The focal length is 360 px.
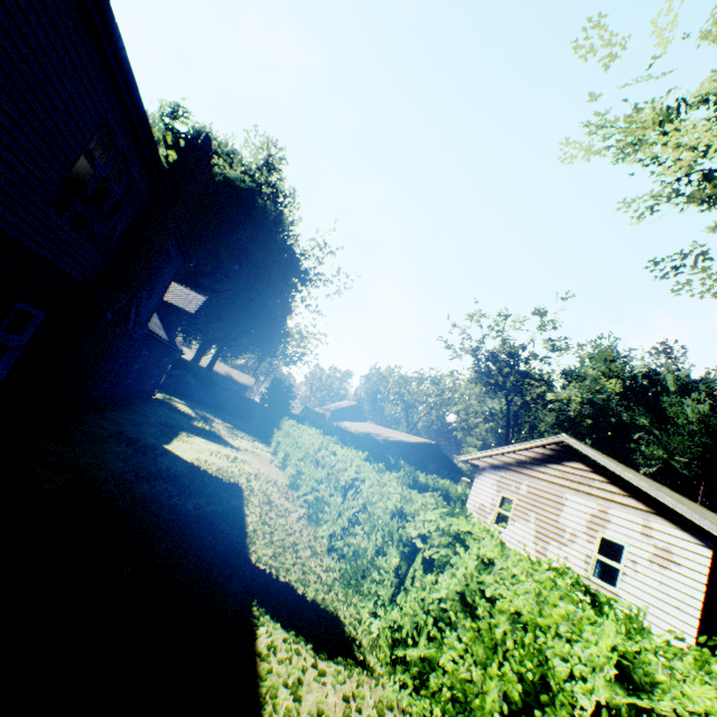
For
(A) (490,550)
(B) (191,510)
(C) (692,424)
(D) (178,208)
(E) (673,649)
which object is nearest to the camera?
(E) (673,649)

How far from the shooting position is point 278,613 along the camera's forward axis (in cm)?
559

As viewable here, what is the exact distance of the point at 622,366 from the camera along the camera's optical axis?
61906 mm

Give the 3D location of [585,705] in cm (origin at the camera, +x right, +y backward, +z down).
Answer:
(195, -308, 298)

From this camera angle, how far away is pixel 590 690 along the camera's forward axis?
3.09 metres

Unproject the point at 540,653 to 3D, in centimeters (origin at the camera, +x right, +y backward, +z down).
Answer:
(187, -369, 304)

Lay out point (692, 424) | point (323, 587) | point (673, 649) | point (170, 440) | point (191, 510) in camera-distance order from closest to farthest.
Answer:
point (673, 649) < point (323, 587) < point (191, 510) < point (170, 440) < point (692, 424)

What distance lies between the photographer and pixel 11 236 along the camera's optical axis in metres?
5.91

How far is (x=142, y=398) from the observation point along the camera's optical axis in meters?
20.6

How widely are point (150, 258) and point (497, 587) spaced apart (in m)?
11.1

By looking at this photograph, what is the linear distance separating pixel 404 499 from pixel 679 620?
370 inches

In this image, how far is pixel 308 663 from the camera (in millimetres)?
4762

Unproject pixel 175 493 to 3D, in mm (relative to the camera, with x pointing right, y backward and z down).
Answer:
(-4343, -8500, 3201)

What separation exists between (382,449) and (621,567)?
92.5 feet

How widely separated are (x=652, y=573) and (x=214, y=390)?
3537 cm

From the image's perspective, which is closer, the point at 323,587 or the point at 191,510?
the point at 323,587

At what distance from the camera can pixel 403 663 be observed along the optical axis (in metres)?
5.56

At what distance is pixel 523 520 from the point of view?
15.7 meters

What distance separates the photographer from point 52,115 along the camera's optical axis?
5.53 metres

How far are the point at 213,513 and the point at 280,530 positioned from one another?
5.61 ft

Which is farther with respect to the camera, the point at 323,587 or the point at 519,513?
the point at 519,513

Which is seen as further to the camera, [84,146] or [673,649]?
[84,146]

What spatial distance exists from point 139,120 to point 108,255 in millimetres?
3595
